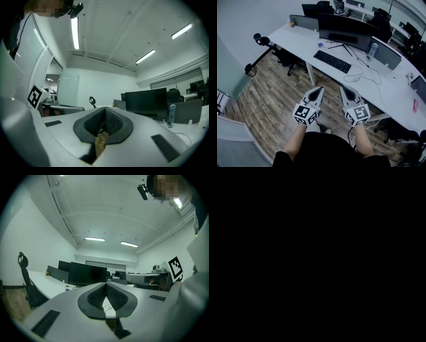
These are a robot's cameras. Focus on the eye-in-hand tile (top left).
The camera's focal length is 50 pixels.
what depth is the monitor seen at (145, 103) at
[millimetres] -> 513 millimetres
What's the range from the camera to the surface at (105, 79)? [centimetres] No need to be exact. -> 283 centimetres
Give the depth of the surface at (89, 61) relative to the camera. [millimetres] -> 2906 millimetres
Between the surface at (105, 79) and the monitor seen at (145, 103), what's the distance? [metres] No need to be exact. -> 2.43 metres
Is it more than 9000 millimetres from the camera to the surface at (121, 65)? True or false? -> False
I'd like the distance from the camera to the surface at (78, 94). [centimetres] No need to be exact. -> 216 centimetres
